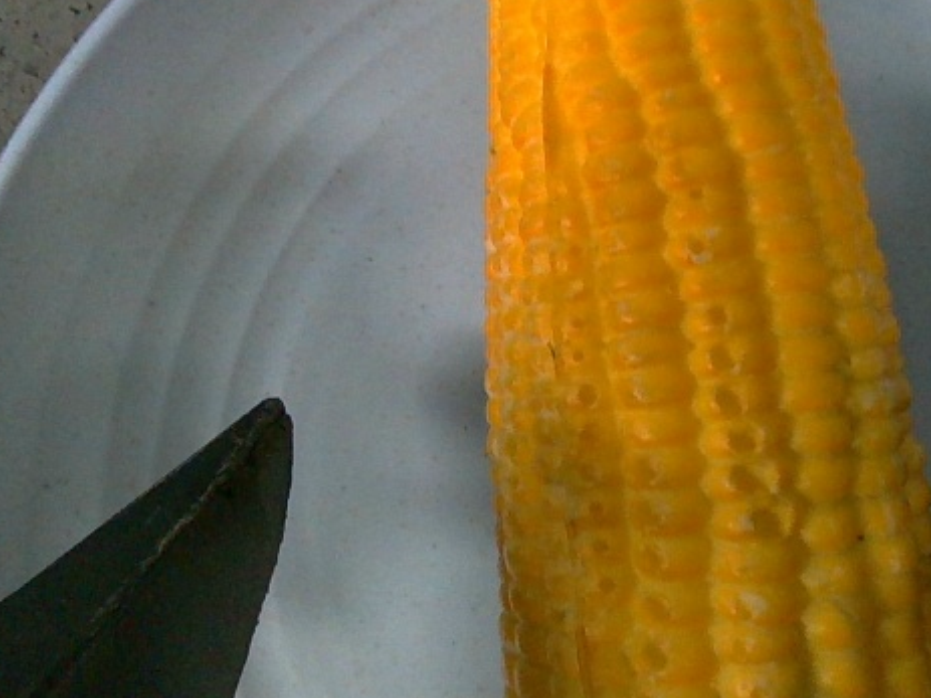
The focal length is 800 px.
### How far past the fingertips, in the pointing direction, is the plate at pixel (228, 214)?
(A) 30mm (B) 16mm (C) 58mm
(A)

### How far left or right should I steer the arm to line up with the corn at pixel (720, 540)? Roughly is fine.
right: 8mm

### how much left or right till im lined up with the plate at pixel (228, 214)
(A) left: 57mm (B) right: 57mm
(A)

